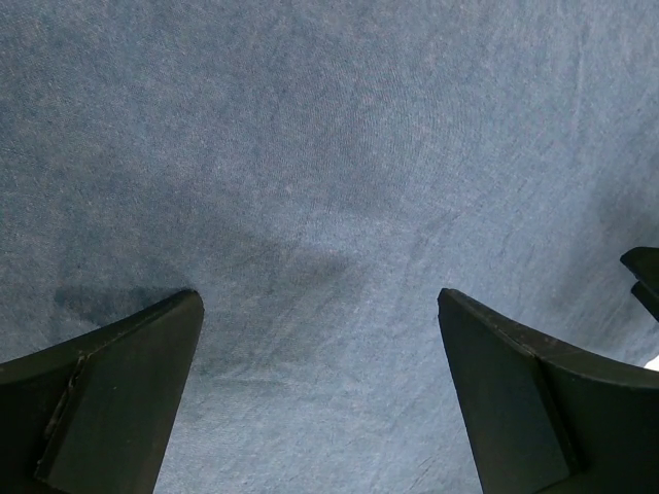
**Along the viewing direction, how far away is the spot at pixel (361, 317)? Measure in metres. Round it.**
approximately 0.19 m

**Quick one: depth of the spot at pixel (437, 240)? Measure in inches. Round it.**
approximately 8 in

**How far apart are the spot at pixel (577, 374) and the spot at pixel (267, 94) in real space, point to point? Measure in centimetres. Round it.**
approximately 11 cm

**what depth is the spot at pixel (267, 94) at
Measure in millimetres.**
approximately 128 mm

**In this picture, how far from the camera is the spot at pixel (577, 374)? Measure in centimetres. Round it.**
approximately 7 cm

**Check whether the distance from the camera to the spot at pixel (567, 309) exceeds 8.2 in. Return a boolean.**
true

